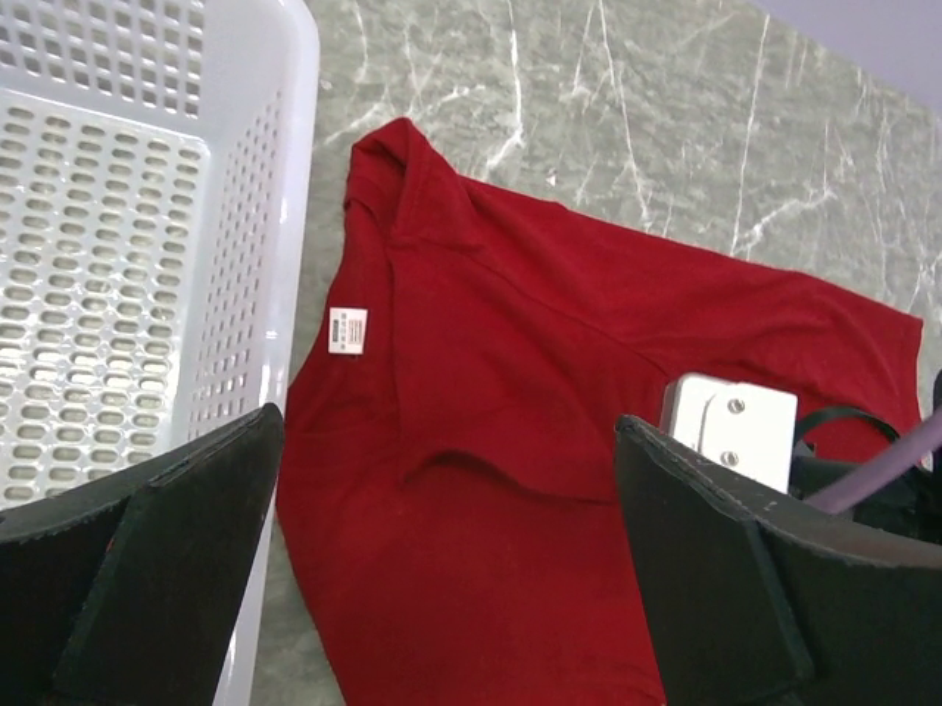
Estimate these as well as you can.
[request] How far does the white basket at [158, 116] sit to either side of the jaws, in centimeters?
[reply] For the white basket at [158, 116]: 17 centimeters to the left.
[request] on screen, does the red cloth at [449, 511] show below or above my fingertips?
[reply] In the image, the red cloth at [449, 511] is below the fingertips.
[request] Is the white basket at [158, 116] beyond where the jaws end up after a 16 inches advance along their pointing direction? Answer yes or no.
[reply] no
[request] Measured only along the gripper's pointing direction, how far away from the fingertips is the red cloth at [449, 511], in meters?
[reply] That'd be 0.07 meters.
